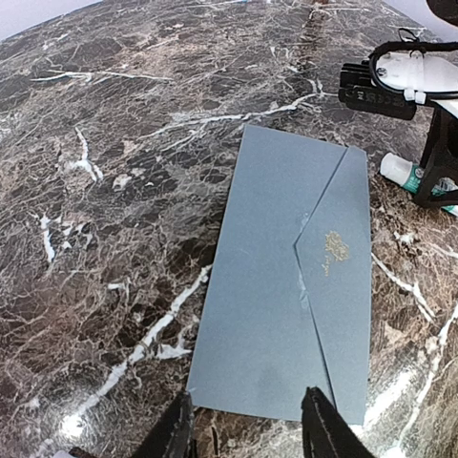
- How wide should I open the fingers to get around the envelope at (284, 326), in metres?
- 0.107 m
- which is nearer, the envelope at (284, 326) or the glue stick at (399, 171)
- The envelope
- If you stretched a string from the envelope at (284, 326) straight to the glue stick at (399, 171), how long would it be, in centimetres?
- 16.0 cm
